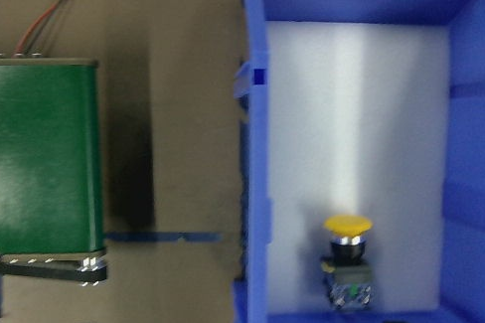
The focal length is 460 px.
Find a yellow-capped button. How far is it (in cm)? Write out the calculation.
Position in the image: (344, 226)
Opposite edges: (324, 225), (372, 225)
Size in the image = 372 - 324 = 48 px
Real size ≈ 3.9 cm
Distance from the camera = focal length * real size / size in the image = 460 * 3.9 / 48 = 37.4 cm
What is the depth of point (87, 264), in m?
0.381
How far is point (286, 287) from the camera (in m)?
0.419
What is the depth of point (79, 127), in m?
0.367
